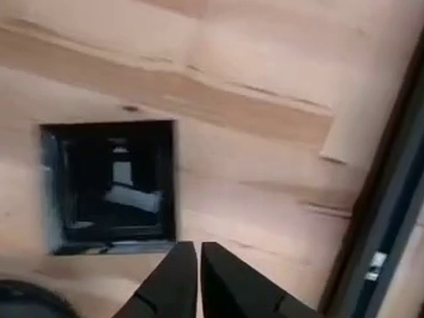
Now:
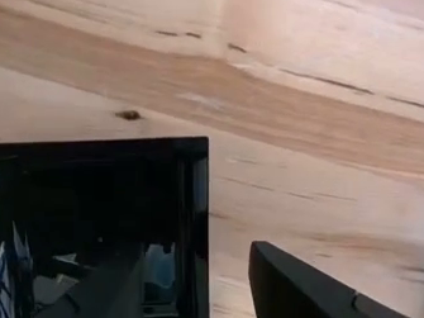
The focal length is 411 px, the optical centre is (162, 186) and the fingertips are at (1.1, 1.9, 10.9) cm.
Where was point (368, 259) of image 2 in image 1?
[278, 197]
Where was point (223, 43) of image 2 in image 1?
[186, 65]
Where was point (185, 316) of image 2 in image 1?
[167, 233]
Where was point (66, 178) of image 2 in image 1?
[94, 145]
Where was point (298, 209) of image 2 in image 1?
[233, 165]
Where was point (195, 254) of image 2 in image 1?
[171, 192]
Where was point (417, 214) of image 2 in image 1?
[306, 168]
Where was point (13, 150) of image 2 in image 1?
[64, 129]
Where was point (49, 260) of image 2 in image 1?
[81, 196]
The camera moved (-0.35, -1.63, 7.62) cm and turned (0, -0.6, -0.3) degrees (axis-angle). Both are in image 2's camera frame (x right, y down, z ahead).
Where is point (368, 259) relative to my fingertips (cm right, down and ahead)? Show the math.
Match in image 1: (278, 197)
Lens distortion: small
With the camera's turn undone = (278, 197) rotated by (0, 0.6, 0.3) degrees = (283, 198)
Disparity in x = 283 − 368 = -85 px
Pixels from centre = 283 − 162 = 121 px
Depth = (focal length × move right − pixels from centre × move ahead) ÷ disparity = (411 × (-0.35) − 121 × 7.62) ÷ (-85) = (-143.85 − 922.02) ÷ (-85) = -1065.87 ÷ (-85) = 12.5 cm
Right of the camera = (x − centre x) × depth ÷ focal length = (368 − 162) × 12.5 ÷ 411 = 6.3 cm
Down from the camera = (y − centre y) × depth ÷ focal length = (259 − 186) × 12.5 ÷ 411 = 2.2 cm
Offset = (right, down, depth) − fingertips = (6.3, 2.2, 12.5) − (1.1, 1.9, 10.9) = (5.2, 0.3, 1.6) cm
Between the fingers? no
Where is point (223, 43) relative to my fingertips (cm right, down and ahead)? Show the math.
Match in image 1: (186, 65)
Lens distortion: small
With the camera's turn undone = (186, 65) rotated by (0, 0.6, 0.3) degrees = (191, 65)
Disparity in x = 191 − 223 = -32 px
Pixels from centre = 191 − 162 = 29 px
Depth = (focal length × move right − pixels from centre × move ahead) ÷ disparity = (411 × (-0.35) − 29 × 7.62) ÷ (-32) = (-143.85 − 220.98) ÷ (-32) = -364.83 ÷ (-32) = 11.4 cm
Right of the camera = (x − centre x) × depth ÷ focal length = (223 − 162) × 11.4 ÷ 411 = 1.7 cm
Down from the camera = (y − centre y) × depth ÷ focal length = (43 − 186) × 11.4 ÷ 411 = -4.0 cm
Offset = (right, down, depth) − fingertips = (1.7, -4.0, 11.4) − (1.1, 1.9, 10.9) = (0.6, -5.9, 0.5) cm
Between the fingers? no
